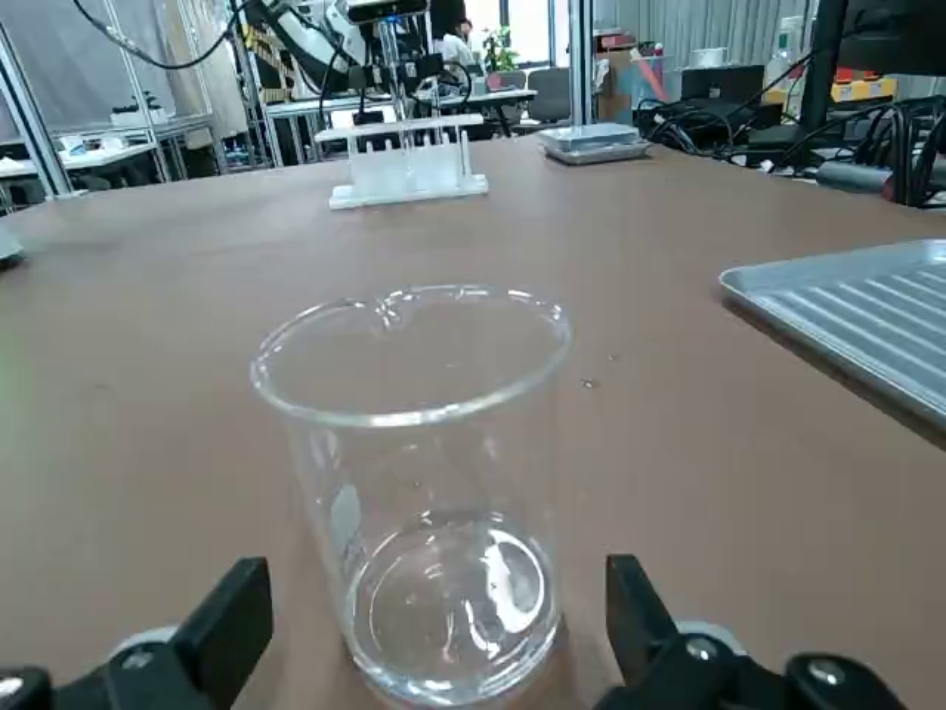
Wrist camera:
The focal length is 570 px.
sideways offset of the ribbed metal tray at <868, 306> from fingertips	Right: 249 mm.
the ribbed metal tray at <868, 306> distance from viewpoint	347 mm.
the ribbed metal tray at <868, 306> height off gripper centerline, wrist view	Up: 63 mm.
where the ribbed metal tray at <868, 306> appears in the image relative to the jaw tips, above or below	Above.
